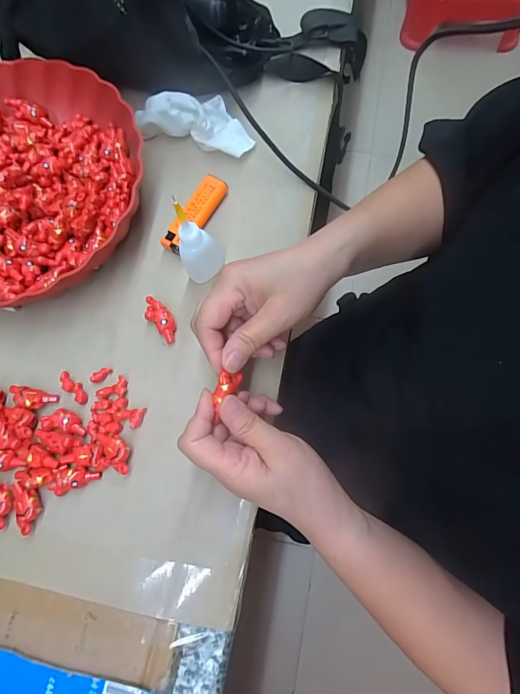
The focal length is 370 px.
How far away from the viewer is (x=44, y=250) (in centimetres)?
33.1

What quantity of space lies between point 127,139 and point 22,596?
1.294ft

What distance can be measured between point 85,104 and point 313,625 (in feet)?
4.103

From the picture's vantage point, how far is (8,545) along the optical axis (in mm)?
286

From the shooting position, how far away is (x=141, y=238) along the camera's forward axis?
0.348 meters

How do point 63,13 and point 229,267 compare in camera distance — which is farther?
point 63,13

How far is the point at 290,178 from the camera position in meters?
0.365

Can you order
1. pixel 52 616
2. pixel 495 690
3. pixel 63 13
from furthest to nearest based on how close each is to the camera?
pixel 63 13, pixel 52 616, pixel 495 690

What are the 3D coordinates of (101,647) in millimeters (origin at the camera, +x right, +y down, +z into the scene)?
(-113, 214, 266)

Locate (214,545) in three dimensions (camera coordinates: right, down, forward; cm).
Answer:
(-3.4, 14.9, 28.1)

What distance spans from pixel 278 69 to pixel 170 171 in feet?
0.511

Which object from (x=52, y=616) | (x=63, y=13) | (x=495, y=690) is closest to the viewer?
(x=495, y=690)

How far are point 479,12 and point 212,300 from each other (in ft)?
5.456

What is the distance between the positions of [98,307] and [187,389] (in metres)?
0.113

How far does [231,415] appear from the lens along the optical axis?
25.2 centimetres

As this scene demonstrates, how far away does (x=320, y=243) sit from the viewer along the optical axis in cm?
27.0

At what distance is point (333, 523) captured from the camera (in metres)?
0.248

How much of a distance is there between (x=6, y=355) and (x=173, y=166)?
23.8cm

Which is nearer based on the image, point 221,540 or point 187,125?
point 221,540

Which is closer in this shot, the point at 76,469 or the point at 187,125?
the point at 76,469

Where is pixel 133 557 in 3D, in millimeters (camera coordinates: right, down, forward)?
(-94, 156, 278)

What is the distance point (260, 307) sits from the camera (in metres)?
0.262

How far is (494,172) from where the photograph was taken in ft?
0.816
